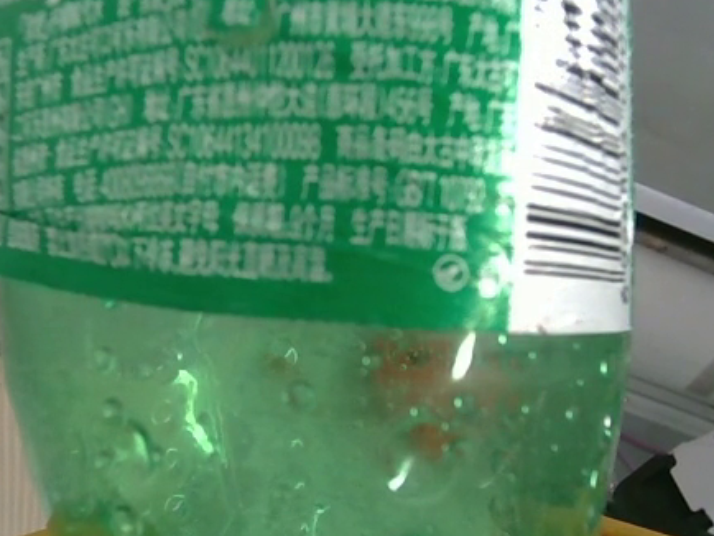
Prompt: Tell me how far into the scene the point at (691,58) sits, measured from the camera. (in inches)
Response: 25.7 inches, roughly.

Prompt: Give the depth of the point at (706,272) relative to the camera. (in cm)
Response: Approximately 79.8 centimetres.

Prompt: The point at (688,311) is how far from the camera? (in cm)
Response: I'd estimate 83.0 centimetres.

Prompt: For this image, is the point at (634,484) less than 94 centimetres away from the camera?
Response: Yes.

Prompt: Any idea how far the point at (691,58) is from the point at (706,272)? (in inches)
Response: About 10.7 inches apart.

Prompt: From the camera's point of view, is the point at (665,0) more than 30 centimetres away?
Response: Yes.

